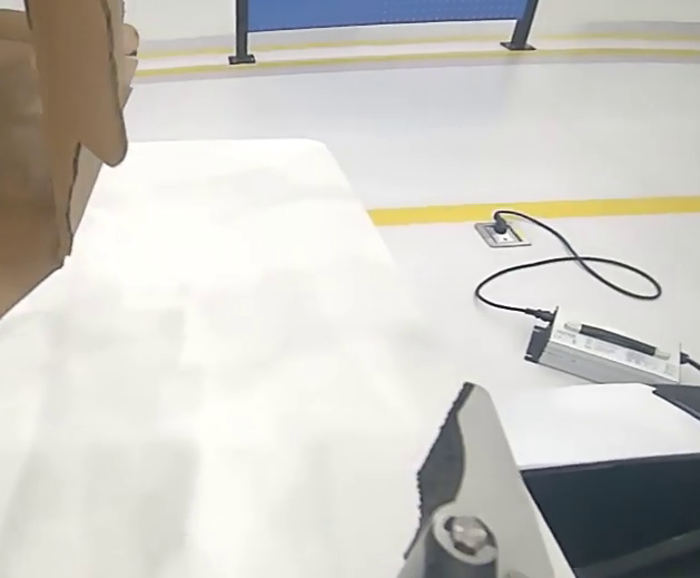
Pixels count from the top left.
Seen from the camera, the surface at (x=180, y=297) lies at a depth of 39.0 cm.
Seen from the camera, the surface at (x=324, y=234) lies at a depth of 49.7 cm.
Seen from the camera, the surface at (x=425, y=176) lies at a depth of 201.6 cm.
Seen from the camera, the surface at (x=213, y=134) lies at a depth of 217.1 cm.
